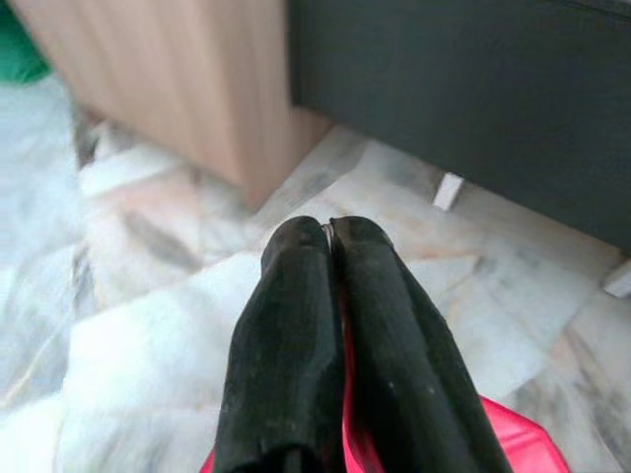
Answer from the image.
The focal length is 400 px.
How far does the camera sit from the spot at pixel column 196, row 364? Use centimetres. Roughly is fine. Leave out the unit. 76
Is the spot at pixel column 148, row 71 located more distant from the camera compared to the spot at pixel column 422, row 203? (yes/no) No
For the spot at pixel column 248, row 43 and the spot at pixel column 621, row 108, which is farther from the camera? spot at pixel column 248, row 43
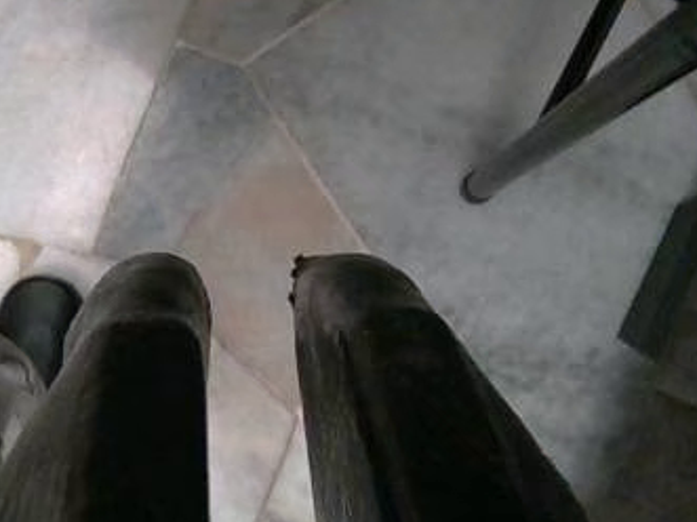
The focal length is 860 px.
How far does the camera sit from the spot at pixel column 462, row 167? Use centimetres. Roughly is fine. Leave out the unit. 70
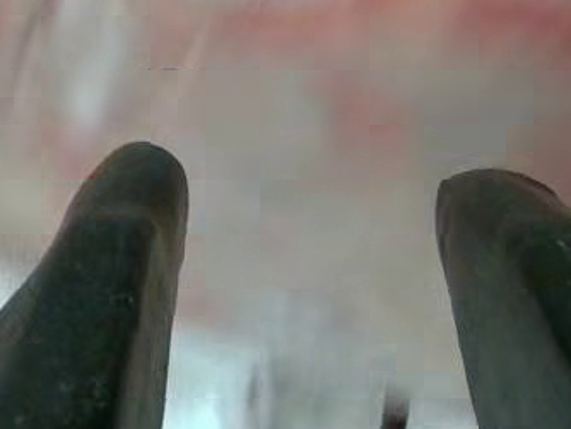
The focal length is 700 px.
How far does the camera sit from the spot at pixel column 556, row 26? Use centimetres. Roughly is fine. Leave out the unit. 14
